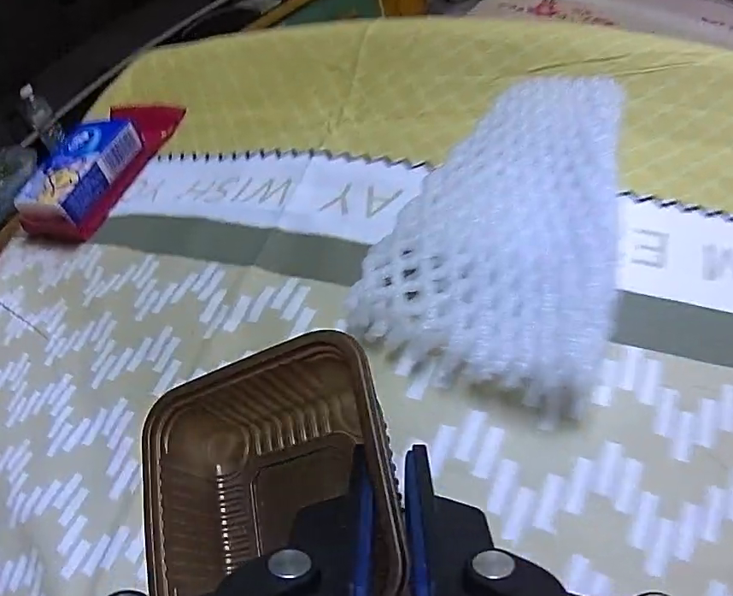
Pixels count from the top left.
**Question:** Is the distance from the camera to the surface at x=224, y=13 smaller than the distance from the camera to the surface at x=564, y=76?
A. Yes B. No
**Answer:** B

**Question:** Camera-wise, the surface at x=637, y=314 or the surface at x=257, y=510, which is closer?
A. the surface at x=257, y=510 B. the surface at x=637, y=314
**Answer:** A

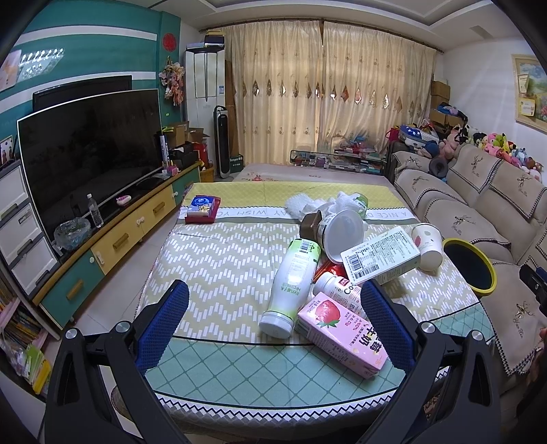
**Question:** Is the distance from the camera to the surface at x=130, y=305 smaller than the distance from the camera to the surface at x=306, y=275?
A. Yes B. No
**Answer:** B

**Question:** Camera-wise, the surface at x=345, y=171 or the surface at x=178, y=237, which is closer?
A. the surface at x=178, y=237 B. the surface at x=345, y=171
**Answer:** A

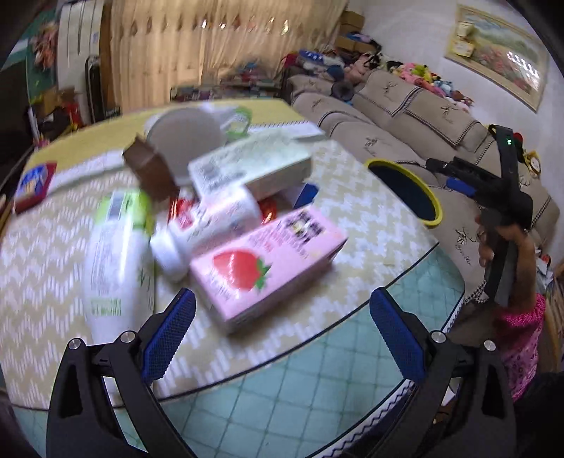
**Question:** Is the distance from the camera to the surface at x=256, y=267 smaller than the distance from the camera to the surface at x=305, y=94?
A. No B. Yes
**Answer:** B

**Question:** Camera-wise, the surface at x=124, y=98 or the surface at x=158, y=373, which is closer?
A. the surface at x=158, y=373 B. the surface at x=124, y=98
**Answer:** A

